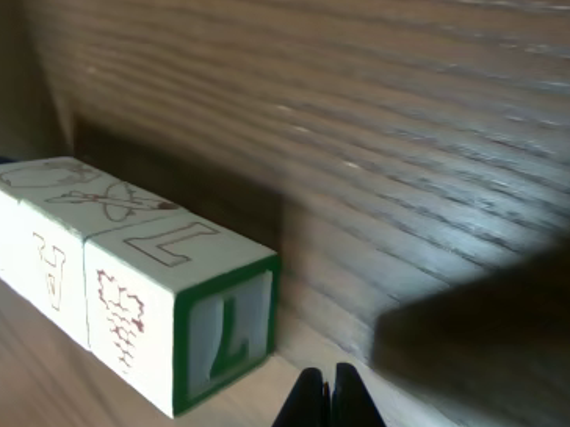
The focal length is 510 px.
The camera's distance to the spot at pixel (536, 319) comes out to 77 millimetres.
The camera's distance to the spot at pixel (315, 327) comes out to 110 millimetres.
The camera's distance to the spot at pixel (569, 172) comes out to 69 millimetres.
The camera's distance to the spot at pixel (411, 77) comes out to 82 millimetres.
